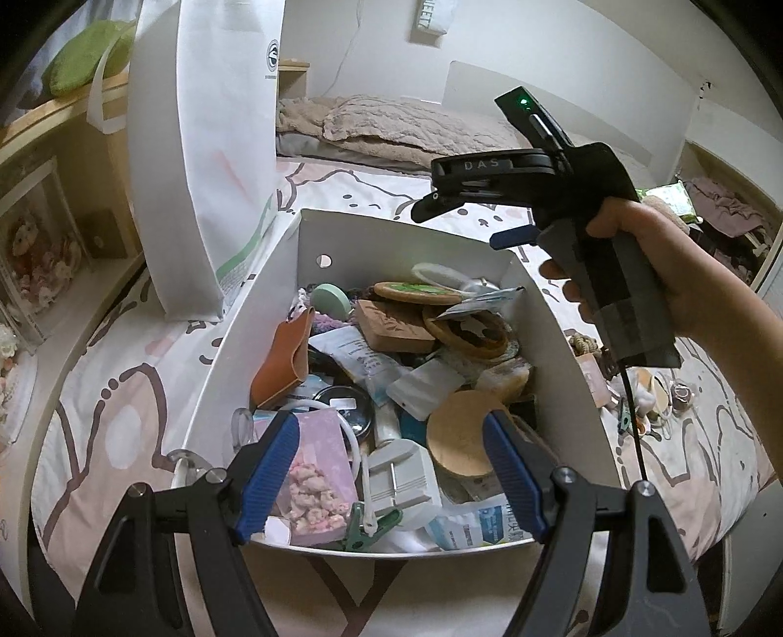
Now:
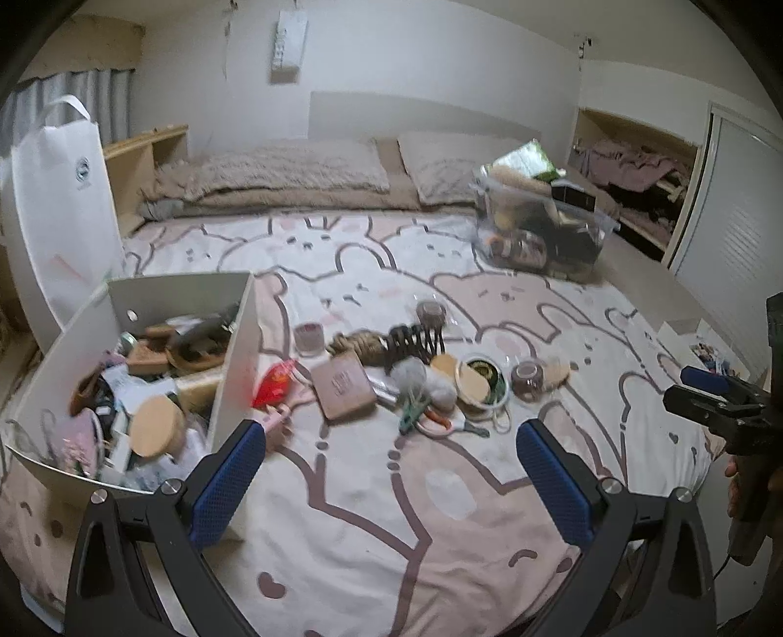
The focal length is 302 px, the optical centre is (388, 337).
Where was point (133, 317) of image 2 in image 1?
[325, 264]
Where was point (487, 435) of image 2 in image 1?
[660, 439]
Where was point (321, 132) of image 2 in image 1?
[457, 103]
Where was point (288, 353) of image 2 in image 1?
hidden
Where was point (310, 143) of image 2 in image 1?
[454, 112]
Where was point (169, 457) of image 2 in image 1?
hidden
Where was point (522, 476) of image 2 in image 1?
[679, 474]
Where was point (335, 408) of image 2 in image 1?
hidden
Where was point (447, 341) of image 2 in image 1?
hidden
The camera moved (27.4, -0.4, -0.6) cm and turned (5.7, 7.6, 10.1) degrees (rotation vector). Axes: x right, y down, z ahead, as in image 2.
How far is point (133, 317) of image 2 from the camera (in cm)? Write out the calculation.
In image 1: (325, 264)
Lens distortion: too large to triangulate
Depth by eye ~ 35.3 cm
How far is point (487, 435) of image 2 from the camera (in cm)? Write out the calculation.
In image 1: (660, 439)
Lens distortion: too large to triangulate
Depth by eye ~ 33.9 cm
